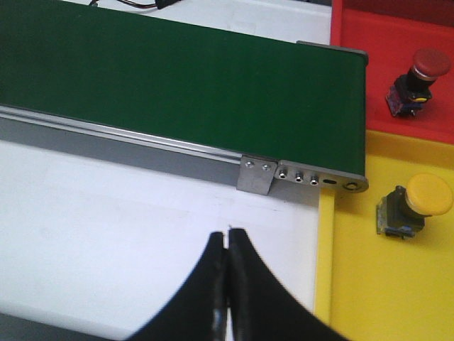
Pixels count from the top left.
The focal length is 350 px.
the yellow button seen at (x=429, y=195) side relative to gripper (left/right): right
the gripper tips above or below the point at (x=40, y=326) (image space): above
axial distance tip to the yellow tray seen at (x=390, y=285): 0.170 m
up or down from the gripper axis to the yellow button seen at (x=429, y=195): down
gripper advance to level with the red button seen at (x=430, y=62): 0.285 m
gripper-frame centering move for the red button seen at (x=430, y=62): right by 0.210 m, up by 0.040 m
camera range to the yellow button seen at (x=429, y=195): 0.294 m
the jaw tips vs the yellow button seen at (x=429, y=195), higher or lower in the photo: lower
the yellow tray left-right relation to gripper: right
